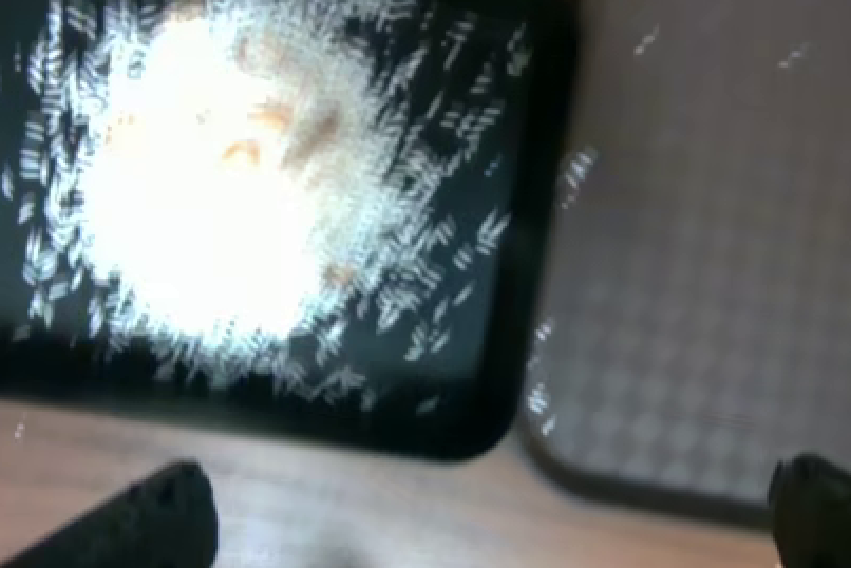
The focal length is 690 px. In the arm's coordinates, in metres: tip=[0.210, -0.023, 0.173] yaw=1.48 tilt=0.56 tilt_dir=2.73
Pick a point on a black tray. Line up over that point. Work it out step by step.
Black tray: at (433, 410)
Where the gripper would land: (397, 367)
Gap right in the image ≈ 0.015 m
Gap up in the image ≈ -0.018 m
Image right, in the arm's axes = (cos(yaw), sin(yaw)) = (cos(1.48), sin(1.48)) = (0.091, 0.996)
Image up, in the arm's axes = (-sin(yaw), cos(yaw)) = (-0.996, 0.091)
Move = gap right × image right + gap up × image up = 0.015 × (0.091, 0.996) + (-0.018) × (-0.996, 0.091) = (0.019, 0.013) m
New position = tip + move = (0.210, -0.023) + (0.019, 0.013) = (0.229, -0.010) m
Distance to move = √(0.019² + 0.013²) = 0.023 m
Lined up to begin with (within 0.02 m)? 0.023 ≥ 0.02, so no
